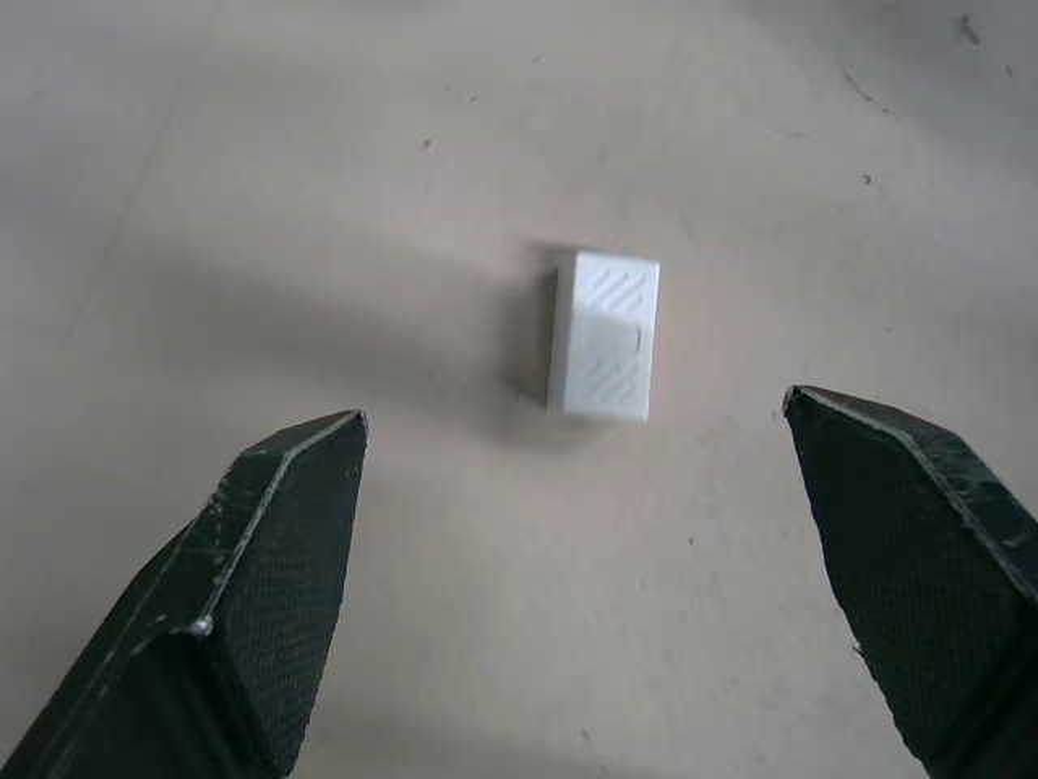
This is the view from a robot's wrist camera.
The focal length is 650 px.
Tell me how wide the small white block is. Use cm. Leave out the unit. 2.2
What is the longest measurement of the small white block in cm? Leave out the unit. 3.5
